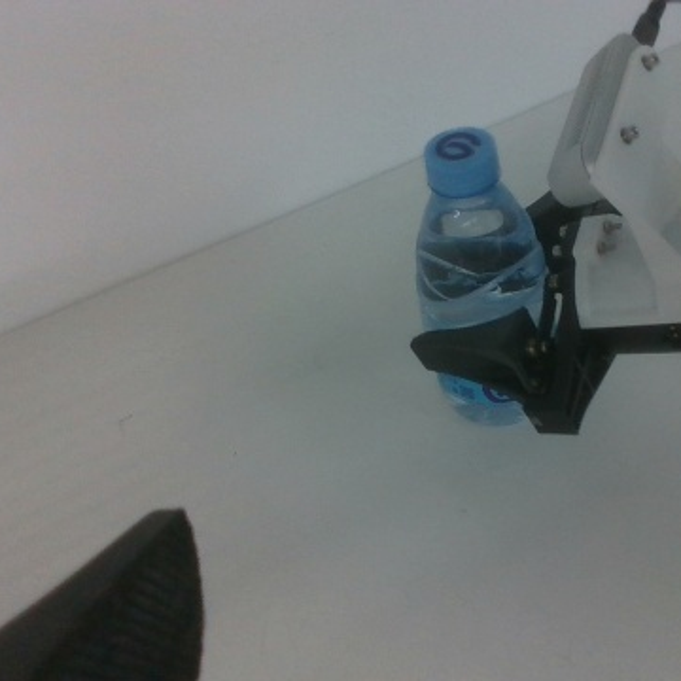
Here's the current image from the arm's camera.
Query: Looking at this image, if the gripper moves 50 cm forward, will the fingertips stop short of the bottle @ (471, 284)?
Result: nope
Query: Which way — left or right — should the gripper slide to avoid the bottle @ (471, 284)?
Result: left
